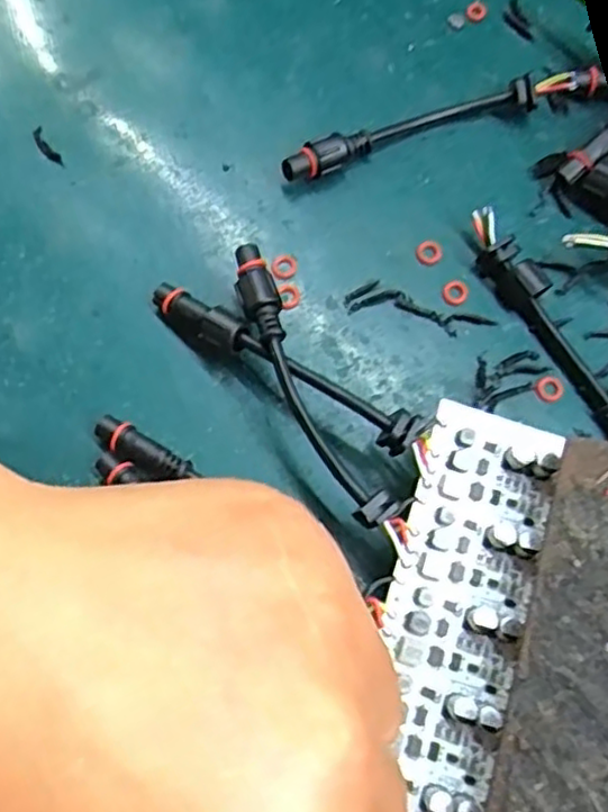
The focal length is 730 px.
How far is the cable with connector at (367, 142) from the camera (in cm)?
25.8
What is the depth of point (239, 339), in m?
0.22
